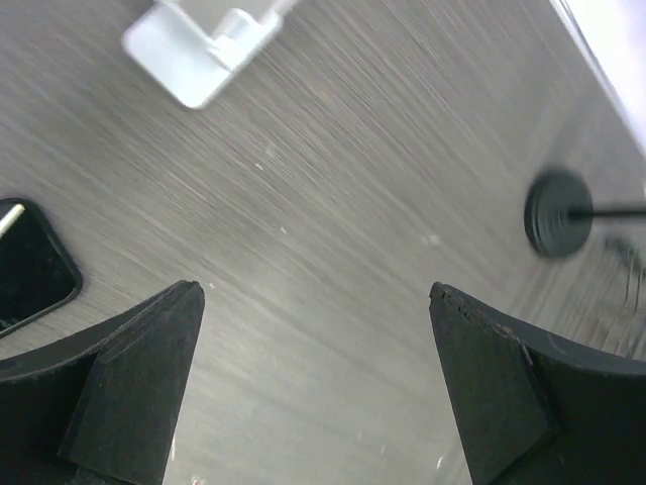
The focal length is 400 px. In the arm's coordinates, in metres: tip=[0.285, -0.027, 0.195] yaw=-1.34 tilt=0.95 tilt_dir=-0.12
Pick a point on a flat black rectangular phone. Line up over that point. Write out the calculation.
Flat black rectangular phone: pixel (30, 267)
Going straight down, the gripper lands at: (217, 266)
Error right in the picture ≈ -0.120 m
Error up in the picture ≈ 0.002 m
Picture right, in the arm's axes = (cos(yaw), sin(yaw)) = (cos(-1.34), sin(-1.34)) = (0.229, -0.973)
Picture up, in the arm's axes = (-sin(yaw), cos(yaw)) = (0.973, 0.229)
Move = error right × picture right + error up × picture up = -0.120 × (0.229, -0.973) + 0.002 × (0.973, 0.229) = (-0.026, 0.117) m
Target = tip + move = (0.285, -0.027) + (-0.026, 0.117) = (0.259, 0.090) m
Distance to move = √((-0.026)² + 0.117²) = 0.120 m
Lined up already (within 0.02 m)? 0.120 ≥ 0.02, so no
